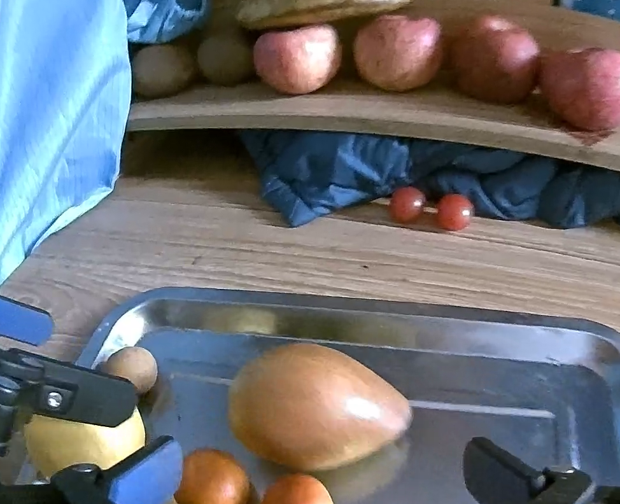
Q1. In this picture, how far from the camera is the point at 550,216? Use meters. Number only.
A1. 0.304

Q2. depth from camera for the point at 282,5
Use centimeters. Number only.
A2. 30.5

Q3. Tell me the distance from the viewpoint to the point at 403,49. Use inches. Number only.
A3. 12.0

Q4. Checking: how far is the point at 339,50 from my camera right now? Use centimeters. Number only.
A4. 33.7

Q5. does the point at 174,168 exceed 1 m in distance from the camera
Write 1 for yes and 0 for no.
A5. 0

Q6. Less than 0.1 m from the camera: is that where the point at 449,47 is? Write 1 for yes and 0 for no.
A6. 0

